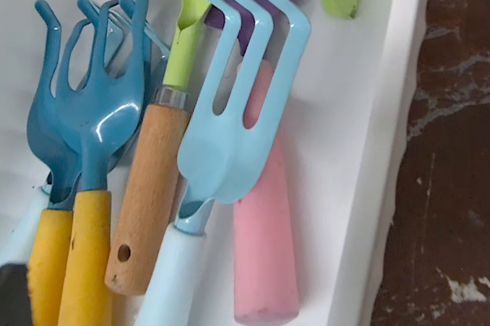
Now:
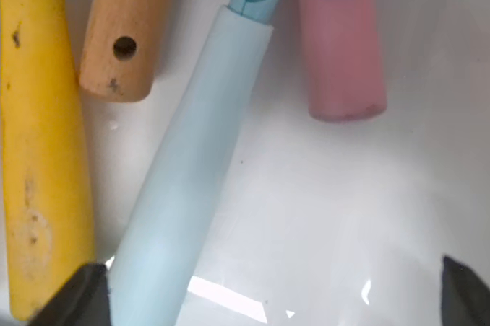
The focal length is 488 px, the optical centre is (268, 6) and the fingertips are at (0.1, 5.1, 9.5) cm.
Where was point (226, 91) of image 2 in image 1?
[169, 287]
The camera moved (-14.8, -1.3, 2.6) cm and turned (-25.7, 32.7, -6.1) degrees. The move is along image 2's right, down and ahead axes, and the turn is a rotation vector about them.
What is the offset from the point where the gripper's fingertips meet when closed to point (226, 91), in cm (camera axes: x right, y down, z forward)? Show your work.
Match in image 1: (169, 287)
Lens distortion: small
Without the rotation = (169, 287) rotated by (25.7, -32.7, 6.1) degrees = (-185, 54)
Shift in x = -185 - 226 = -411 px
Pixels from centre = -185 - 268 = -453 px
Depth = (focal length × move right - pixels from centre × move ahead) / shift = (488 × (-14.8) - (-453) × 2.6) / (-411) = (-7222.4 - (-1177.8)) / (-411) = -6044.6 / (-411) = 14.7 cm
Right of the camera ≈ -1.3 cm
Down from the camera ≈ 2.4 cm
From the fingertips = (right, down, depth) - fingertips = (-1.3, 2.4, 14.7) - (0.1, 5.1, 9.5) = (-1.4, -2.7, 5.2) cm
Between the fingers? no
